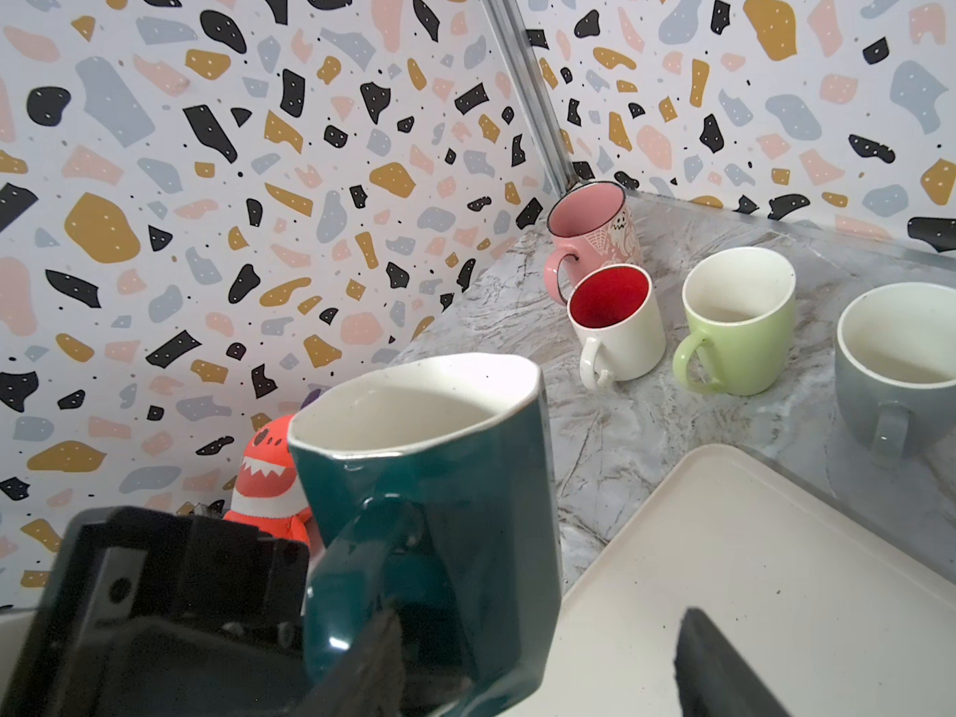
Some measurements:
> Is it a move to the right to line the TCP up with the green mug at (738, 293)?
Yes.
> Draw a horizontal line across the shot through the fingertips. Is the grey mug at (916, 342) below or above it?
Above.
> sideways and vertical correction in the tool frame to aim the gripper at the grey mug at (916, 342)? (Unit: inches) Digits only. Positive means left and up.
[-10.1, -1.4]
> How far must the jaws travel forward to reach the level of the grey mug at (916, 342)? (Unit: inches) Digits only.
9.1
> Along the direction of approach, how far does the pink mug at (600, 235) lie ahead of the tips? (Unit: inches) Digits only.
15.9
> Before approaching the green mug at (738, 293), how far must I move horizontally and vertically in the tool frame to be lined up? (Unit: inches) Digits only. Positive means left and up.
[-6.6, -1.3]
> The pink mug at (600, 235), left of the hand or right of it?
right
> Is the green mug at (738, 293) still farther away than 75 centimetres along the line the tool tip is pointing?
No.
